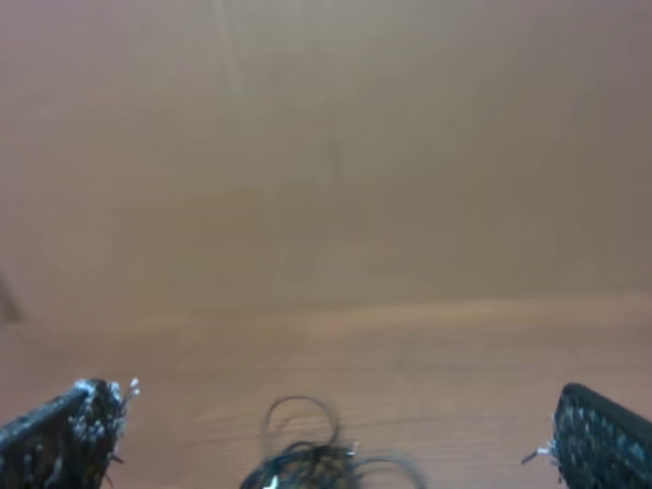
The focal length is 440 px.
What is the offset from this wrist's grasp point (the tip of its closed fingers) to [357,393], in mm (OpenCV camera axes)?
(44, 182, 545)

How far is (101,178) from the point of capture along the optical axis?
0.833 meters

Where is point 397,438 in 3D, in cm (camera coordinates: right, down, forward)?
(9.1, 24.6, 55.7)

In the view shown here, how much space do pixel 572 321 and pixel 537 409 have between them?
193mm

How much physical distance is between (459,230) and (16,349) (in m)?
0.937

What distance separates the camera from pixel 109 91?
2.451 ft

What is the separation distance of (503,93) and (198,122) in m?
0.479

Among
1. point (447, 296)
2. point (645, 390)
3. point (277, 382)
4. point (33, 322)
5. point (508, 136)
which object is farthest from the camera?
point (33, 322)

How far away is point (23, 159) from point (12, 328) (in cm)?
43.0

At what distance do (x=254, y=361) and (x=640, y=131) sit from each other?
0.683 m

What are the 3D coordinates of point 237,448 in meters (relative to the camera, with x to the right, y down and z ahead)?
(-0.119, 0.275, 0.597)

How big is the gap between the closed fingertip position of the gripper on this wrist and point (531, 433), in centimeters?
52.7

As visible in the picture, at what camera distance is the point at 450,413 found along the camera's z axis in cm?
57.3

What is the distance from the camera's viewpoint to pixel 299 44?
0.645 meters

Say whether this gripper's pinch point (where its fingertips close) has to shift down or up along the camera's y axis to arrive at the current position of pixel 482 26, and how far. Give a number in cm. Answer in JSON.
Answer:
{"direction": "up", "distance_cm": 32.8}

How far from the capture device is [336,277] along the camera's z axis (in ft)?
2.686

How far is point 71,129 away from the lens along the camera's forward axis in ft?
2.617

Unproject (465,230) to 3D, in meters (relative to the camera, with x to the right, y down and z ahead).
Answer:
(0.231, -0.024, 0.721)

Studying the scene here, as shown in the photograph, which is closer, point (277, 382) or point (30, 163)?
point (277, 382)

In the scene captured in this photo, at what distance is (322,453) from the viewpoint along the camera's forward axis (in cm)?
55.9

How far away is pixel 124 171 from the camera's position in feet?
2.669

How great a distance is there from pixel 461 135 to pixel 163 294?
663mm

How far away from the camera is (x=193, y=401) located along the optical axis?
0.696 m

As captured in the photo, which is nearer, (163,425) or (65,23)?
(163,425)

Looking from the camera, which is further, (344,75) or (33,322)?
(33,322)

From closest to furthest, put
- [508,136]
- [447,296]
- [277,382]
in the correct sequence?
[508,136] < [277,382] < [447,296]

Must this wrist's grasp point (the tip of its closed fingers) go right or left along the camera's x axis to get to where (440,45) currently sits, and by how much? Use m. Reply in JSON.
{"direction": "right", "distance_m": 0.157}
